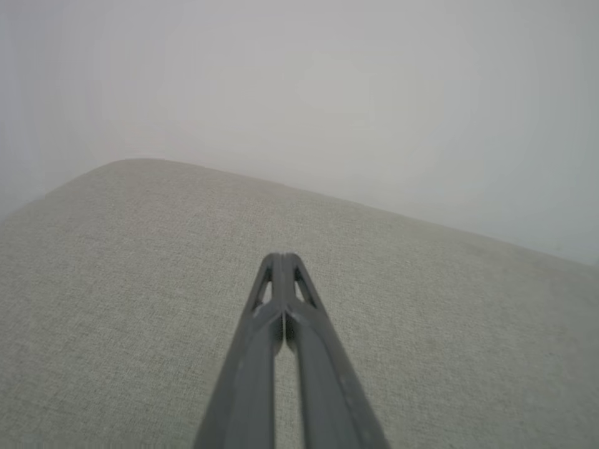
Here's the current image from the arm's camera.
Estimate the camera's range to pixel (x=173, y=120). In centimetres, please. Leave out the unit.
59.4
From the camera, how far is pixel (x=263, y=243) in centimetres? Leave out the unit.
32.5
Which is closest to the camera between pixel (x=453, y=282) and pixel (x=92, y=346)?
pixel (x=92, y=346)
How far into the scene is pixel (x=581, y=246), counting from the camera in centimetres? Leave out the unit.
70.8
Determine whether pixel (x=42, y=388) is positioned farther from the camera than pixel (x=141, y=181).
No
